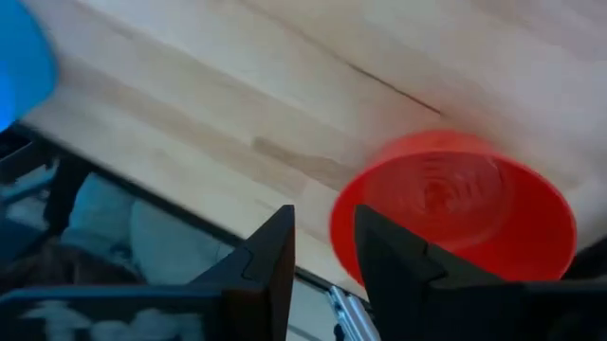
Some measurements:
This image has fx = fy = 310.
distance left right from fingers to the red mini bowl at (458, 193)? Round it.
Right by 0.09 m.
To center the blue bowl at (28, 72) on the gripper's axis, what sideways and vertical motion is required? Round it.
Left by 0.20 m and up by 0.04 m.
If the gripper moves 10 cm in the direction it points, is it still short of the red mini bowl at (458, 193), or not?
No.
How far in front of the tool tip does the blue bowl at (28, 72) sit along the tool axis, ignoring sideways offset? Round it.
0.12 m.
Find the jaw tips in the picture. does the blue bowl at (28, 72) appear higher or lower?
Higher.
